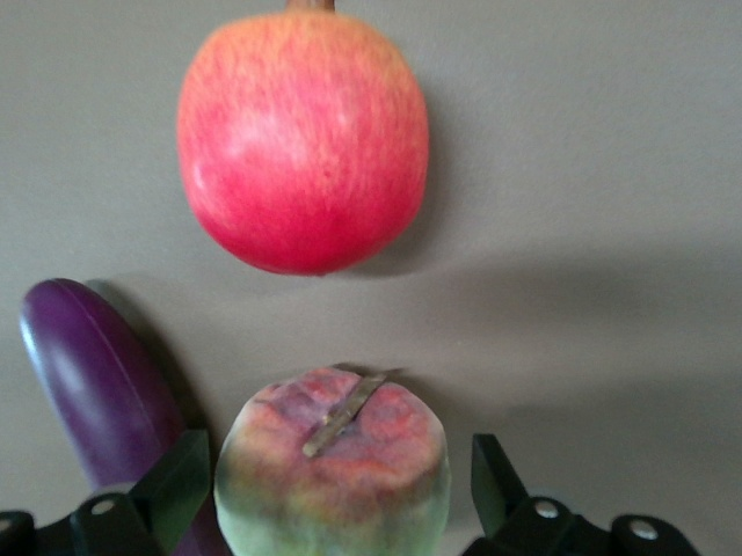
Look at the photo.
direction to move the red fruit @ (304, 139) to reach the eggplant, left or right: left
The depth of the eggplant relative to the red fruit @ (304, 139), from the camera's perspective: farther.
For the red fruit @ (304, 139) versus the eggplant in the camera frame, the vertical direction is up.
